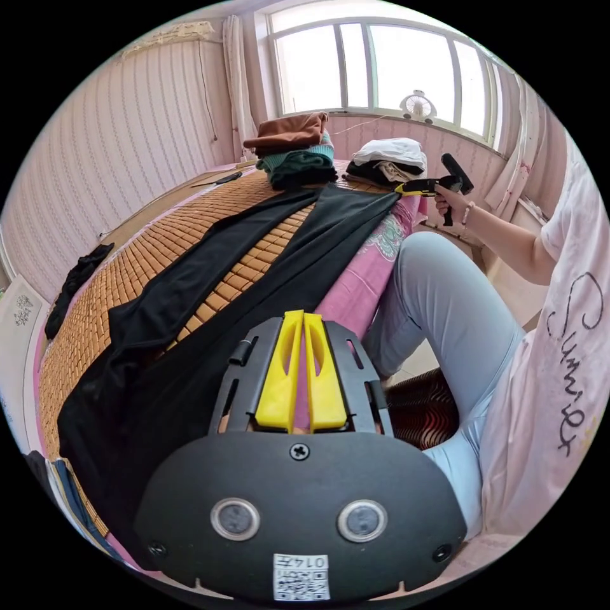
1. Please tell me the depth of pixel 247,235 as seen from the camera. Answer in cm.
Approx. 47.3 cm.
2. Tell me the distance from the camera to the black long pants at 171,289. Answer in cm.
Approx. 36.4 cm.
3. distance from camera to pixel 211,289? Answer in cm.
Approx. 35.2 cm.
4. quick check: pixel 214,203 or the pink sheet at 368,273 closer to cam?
The pink sheet at 368,273.
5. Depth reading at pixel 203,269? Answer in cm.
Approx. 39.8 cm.
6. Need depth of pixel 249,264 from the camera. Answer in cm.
Approx. 39.7 cm.
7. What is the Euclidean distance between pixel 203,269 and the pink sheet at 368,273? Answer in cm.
Approx. 38.9 cm.
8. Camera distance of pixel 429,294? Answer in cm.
Approx. 38.4 cm.
